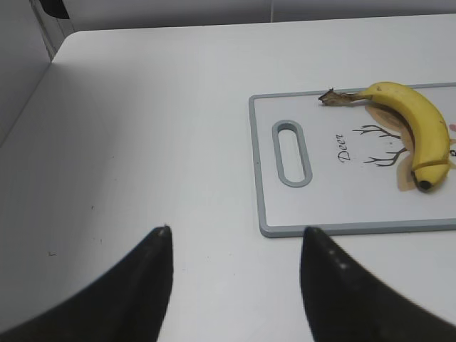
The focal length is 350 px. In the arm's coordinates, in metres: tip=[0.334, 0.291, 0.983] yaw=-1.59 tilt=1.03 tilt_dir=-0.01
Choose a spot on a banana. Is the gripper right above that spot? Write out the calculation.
Banana: pixel (425, 119)
Spot straight below the gripper: below the picture
Offset right in the picture: about 0.228 m
Offset up in the picture: about 0.255 m
Picture right, in the arm's axes = (cos(yaw), sin(yaw)) = (cos(-1.59), sin(-1.59)) = (-0.019, -1.000)
Picture up, in the arm's axes = (-sin(yaw), cos(yaw)) = (1.000, -0.019)
Move = offset right * picture right + offset up * picture up = 0.228 * (-0.019, -1.000) + 0.255 * (1.000, -0.019) = (0.251, -0.233) m
Goal = tip + move = (0.334, 0.291) + (0.251, -0.233) = (0.585, 0.058) m
Distance to move = sqrt(0.251^2 + (-0.233)^2) = 0.342 m
Lined up (within 0.02 m)? 0.342 >= 0.02, so no
